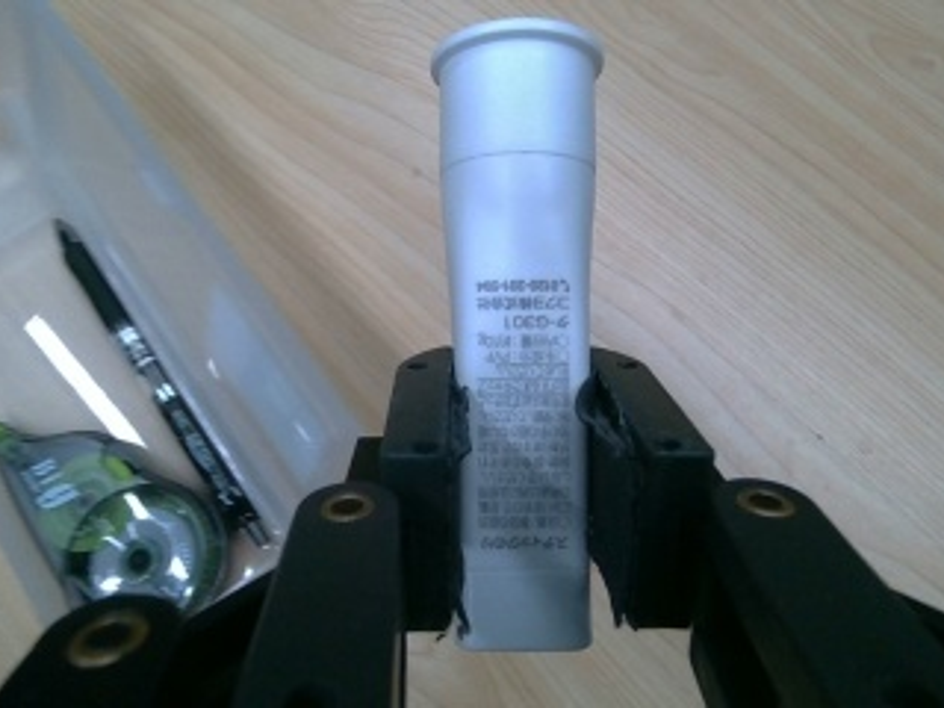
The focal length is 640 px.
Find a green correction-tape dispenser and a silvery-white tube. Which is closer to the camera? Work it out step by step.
Green correction-tape dispenser: pixel (131, 535), depth: about 20.0 cm
Silvery-white tube: pixel (517, 66), depth: about 8.7 cm
Depths: 8.7 < 20.0
Closer to the camera: silvery-white tube
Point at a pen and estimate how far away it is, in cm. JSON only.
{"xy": [240, 511], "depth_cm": 21.4}
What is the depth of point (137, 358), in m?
0.222
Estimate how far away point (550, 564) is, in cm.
8.8
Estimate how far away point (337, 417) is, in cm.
22.4
